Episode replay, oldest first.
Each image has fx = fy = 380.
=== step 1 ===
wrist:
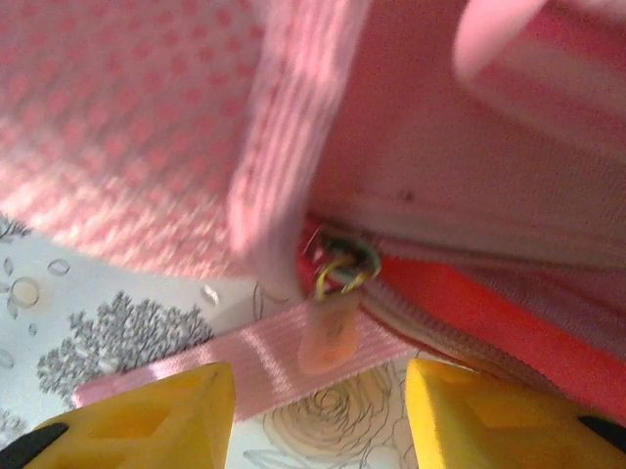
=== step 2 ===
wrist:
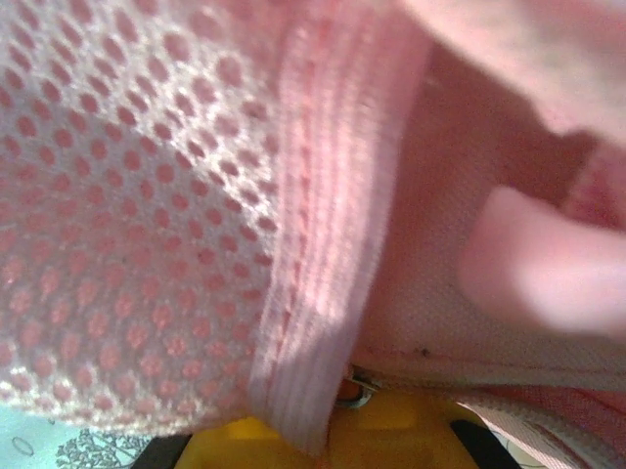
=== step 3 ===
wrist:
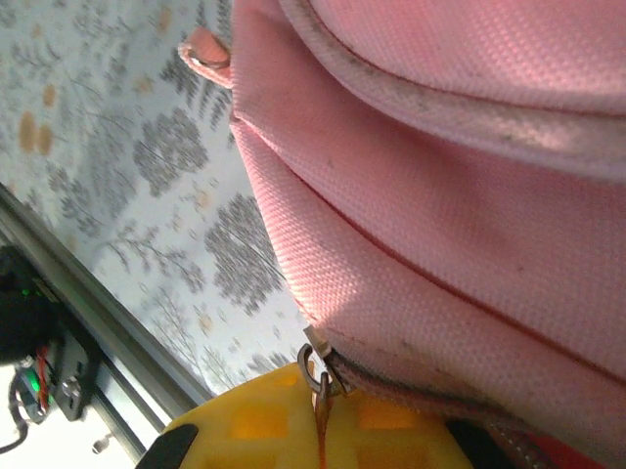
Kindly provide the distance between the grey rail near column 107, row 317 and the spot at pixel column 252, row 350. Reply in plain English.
Around 15.6 centimetres.
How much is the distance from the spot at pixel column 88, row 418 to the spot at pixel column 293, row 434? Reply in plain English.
Roughly 32.6 centimetres in a straight line.
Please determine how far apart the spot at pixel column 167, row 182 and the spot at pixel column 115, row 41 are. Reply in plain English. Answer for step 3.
Straight line: 12.1 centimetres.
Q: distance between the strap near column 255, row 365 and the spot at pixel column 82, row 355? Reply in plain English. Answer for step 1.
The distance is about 5.5 centimetres.
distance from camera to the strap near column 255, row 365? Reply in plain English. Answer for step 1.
Somewhere near 11.4 centimetres.
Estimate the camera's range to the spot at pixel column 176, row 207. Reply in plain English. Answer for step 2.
About 7.4 centimetres from the camera.
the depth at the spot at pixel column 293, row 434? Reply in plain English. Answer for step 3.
Its depth is about 6.1 centimetres.
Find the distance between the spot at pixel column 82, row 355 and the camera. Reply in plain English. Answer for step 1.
The depth is 11.8 centimetres.
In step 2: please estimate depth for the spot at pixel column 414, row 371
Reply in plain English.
Estimated at 7.0 centimetres.
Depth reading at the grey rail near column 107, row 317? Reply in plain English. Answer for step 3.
I'd say 29.4 centimetres.
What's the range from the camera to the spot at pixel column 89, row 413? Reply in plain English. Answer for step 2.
The camera is 6.7 centimetres from the spot at pixel column 89, row 413.
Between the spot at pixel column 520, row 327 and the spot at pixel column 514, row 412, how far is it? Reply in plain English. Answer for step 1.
I get 3.1 centimetres.
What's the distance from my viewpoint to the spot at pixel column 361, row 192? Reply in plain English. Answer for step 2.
The camera is 7.1 centimetres from the spot at pixel column 361, row 192.
